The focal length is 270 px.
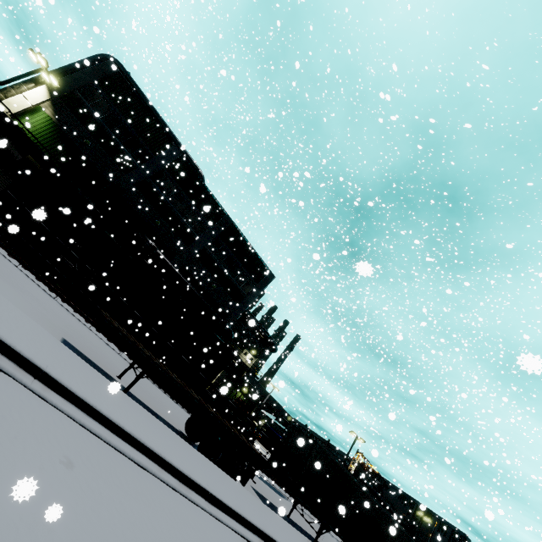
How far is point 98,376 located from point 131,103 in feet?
82.8

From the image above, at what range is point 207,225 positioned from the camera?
2748cm

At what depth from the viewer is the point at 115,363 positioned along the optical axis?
13094 millimetres

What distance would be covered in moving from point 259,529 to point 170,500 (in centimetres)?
380

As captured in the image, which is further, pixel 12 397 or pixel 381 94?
pixel 381 94

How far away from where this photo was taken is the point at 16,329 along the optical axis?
586cm

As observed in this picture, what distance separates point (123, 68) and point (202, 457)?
30.9m

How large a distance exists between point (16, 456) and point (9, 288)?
9.92 m

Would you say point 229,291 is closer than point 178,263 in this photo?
No

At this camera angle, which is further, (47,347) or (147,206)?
(147,206)

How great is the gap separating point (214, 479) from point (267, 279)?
918 inches

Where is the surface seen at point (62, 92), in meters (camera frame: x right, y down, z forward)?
(-16.30, -13.92, 21.16)

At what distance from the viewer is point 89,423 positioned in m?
5.35

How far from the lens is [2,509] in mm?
2621

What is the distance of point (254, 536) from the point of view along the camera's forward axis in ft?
24.5

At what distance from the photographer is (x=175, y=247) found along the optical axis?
84.3 ft

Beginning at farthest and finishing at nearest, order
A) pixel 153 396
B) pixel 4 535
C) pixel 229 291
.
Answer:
pixel 229 291 → pixel 153 396 → pixel 4 535

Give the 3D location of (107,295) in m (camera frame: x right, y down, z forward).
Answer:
(-10.88, 1.61, 18.09)

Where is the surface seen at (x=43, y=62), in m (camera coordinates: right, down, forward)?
(-16.14, -14.82, 19.23)

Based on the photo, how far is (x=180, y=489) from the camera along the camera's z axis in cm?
622

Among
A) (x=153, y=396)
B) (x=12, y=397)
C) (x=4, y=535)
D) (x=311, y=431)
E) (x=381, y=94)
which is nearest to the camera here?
(x=4, y=535)

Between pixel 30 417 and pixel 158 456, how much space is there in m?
3.16

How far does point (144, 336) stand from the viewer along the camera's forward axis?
19.5m
